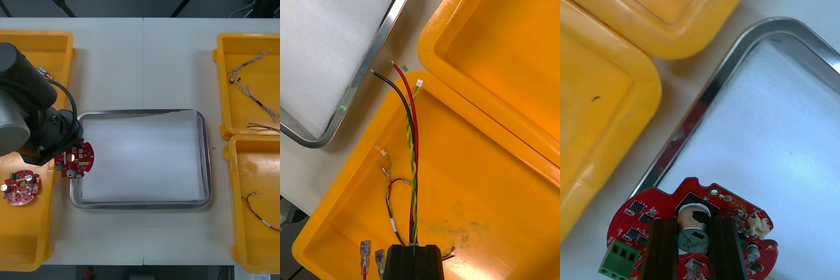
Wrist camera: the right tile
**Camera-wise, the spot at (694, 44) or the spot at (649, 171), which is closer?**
the spot at (694, 44)

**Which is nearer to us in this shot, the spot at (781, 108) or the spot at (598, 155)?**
the spot at (598, 155)

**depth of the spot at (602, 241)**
10.4 inches

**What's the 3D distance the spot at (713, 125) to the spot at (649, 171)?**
2.8 inches

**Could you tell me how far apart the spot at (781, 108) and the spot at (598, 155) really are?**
6.4 inches

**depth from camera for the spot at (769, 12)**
7.1 inches

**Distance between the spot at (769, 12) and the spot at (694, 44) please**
4.0 inches

